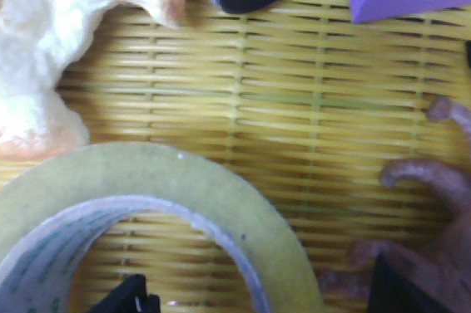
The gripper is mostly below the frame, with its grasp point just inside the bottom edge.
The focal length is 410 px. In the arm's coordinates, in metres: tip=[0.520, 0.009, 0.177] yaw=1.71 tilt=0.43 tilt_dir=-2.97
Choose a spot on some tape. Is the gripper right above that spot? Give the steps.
Tape: at (48, 216)
Going straight down, the gripper lands at: (264, 301)
Gap right in the image ≈ -0.059 m
Gap up in the image ≈ 0.025 m
Image right, in the arm's axes = (cos(yaw), sin(yaw)) = (cos(1.71), sin(1.71)) = (-0.139, 0.990)
Image up, in the arm's axes = (-sin(yaw), cos(yaw)) = (-0.990, -0.139)
Move = gap right * image right + gap up * image up = -0.059 * (-0.139, 0.990) + 0.025 * (-0.990, -0.139) = (-0.017, -0.062) m
Target = tip + move = (0.520, 0.009) + (-0.017, -0.062) = (0.503, -0.053) m
Length of the move = sqrt((-0.017)^2 + (-0.062)^2) = 0.064 m
Lined up (within 0.02 m)? 0.064 >= 0.02, so no
